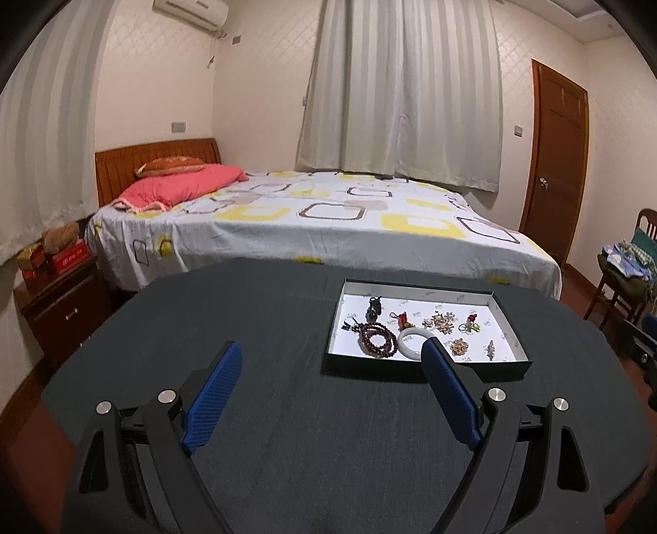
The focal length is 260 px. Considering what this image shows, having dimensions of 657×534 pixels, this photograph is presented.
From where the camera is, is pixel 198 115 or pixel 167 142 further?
pixel 198 115

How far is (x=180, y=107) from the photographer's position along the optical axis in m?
1.50

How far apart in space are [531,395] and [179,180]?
1.58 m

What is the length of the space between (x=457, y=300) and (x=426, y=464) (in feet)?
1.17

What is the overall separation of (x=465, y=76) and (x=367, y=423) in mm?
2282

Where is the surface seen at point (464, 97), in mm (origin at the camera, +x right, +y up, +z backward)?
(1056, 1348, -1449)

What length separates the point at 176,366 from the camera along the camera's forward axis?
1.054 ft

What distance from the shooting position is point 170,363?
1.062ft

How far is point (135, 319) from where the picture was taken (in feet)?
1.33

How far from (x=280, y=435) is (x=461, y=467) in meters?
0.22

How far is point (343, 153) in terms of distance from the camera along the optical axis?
1861 millimetres

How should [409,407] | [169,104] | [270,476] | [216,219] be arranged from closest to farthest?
[270,476], [409,407], [216,219], [169,104]

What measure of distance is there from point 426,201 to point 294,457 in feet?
3.94

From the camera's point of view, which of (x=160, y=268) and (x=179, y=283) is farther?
(x=160, y=268)

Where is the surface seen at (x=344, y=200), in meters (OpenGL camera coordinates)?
(0.069, 0.285, -1.065)

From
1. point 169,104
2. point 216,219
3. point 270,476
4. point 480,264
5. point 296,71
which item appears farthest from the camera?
point 296,71

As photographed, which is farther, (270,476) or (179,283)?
(179,283)

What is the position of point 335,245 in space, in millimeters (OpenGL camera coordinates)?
(20, 60, -704)

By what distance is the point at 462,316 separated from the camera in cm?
44.6

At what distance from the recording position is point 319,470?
20.4 cm

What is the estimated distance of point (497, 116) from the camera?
1.45m

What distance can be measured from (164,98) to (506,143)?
2767 mm

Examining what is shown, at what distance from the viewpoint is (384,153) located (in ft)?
5.84
